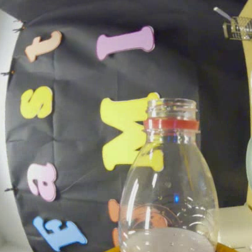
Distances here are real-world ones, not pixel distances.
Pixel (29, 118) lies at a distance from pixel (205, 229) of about 1263 millimeters.
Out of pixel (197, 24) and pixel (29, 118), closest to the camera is pixel (197, 24).
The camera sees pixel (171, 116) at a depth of 106 millimeters.
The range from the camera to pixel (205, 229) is 87 millimeters.
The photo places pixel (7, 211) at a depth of 1525 millimeters.
